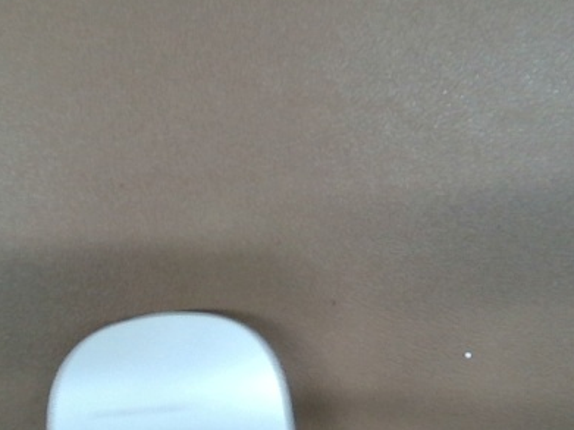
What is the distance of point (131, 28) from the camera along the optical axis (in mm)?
137

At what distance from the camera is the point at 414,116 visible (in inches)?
5.66

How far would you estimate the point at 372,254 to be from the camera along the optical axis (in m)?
0.14

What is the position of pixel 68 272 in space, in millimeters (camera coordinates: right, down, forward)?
(-55, 14, 137)

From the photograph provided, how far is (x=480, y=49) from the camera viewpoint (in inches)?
5.70

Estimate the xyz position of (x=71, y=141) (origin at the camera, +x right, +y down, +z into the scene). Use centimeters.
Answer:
(-5.3, -1.8, 13.7)

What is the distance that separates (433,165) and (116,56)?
8.2 cm

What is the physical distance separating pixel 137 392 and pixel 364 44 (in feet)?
0.33

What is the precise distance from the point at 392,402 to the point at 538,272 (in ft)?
0.16

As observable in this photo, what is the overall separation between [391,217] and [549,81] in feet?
0.17

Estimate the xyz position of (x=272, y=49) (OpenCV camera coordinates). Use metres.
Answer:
(-0.004, -0.040, 0.140)

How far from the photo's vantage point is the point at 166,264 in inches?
5.48

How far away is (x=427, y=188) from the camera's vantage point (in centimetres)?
14.4

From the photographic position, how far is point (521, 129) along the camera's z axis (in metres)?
0.15

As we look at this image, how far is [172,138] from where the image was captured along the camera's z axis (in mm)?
139

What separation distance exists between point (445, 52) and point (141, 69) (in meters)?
0.07

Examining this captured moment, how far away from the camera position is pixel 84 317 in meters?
0.14

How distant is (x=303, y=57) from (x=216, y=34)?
0.02 metres
